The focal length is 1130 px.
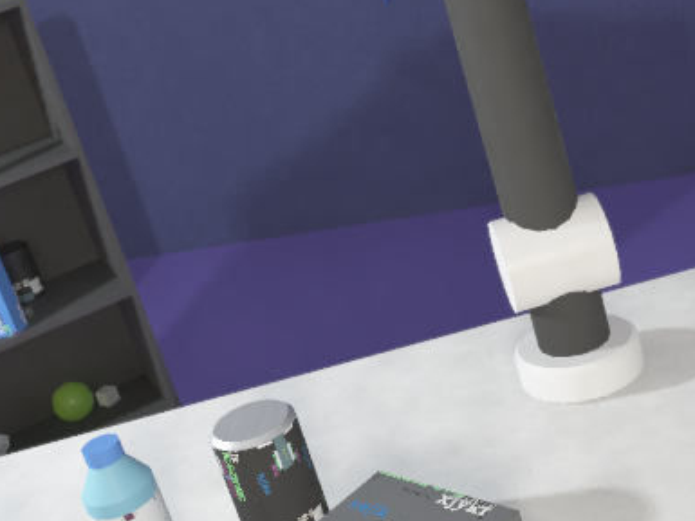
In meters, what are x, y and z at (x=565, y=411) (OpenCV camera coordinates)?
(0.182, 0.126, 0.953)

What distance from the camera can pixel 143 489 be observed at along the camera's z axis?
2.812 ft

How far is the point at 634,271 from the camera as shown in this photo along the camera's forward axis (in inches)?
111.93

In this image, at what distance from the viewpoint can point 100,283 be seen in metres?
2.132

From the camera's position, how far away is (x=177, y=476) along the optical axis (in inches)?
40.84

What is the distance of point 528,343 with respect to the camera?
39.69 inches

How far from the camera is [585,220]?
0.926 meters

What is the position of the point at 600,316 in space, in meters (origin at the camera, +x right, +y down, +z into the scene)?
(0.212, 0.047, 0.962)

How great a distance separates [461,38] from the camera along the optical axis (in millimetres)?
914

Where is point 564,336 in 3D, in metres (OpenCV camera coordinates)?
(0.181, 0.063, 0.957)

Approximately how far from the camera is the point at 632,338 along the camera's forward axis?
96.7cm

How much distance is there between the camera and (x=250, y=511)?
0.821 m
